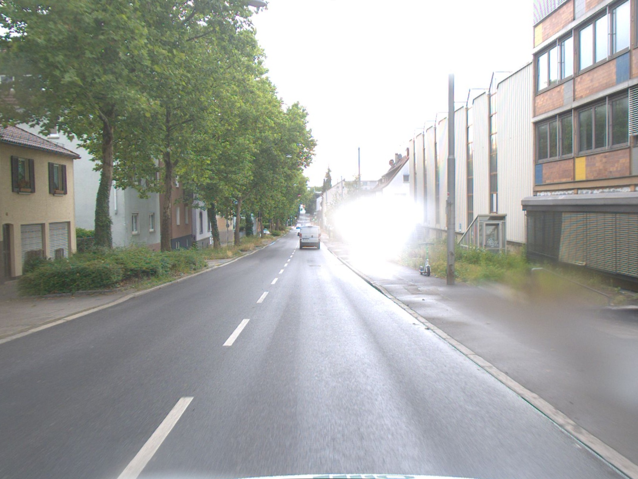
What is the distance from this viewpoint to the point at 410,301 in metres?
14.9

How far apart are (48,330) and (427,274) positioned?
15328mm

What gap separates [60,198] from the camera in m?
30.8

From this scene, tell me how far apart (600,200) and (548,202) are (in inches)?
205

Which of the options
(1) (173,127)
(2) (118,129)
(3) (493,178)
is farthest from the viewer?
(3) (493,178)

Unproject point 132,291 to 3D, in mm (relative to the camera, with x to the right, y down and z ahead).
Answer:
(-4937, 1319, 17105)

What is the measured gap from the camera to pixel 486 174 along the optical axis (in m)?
42.0

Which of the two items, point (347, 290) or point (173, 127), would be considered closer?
point (347, 290)

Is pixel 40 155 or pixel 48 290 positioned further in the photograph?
pixel 40 155

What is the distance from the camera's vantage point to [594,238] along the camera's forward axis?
25.2 m

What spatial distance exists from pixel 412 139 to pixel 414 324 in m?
61.2

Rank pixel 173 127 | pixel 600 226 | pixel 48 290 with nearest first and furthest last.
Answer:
pixel 48 290, pixel 600 226, pixel 173 127

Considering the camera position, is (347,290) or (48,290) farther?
(347,290)

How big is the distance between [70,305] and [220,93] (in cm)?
1960

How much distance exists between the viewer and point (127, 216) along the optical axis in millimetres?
40834

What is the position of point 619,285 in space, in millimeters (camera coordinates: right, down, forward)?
(11401, 1656, 24198)

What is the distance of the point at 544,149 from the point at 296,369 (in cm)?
2849

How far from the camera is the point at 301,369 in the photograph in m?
7.52

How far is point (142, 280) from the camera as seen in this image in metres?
19.6

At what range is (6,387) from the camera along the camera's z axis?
6715mm

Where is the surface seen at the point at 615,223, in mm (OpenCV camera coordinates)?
(10863, -548, 23370)

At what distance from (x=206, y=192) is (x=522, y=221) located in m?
19.2

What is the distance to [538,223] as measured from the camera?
31477mm
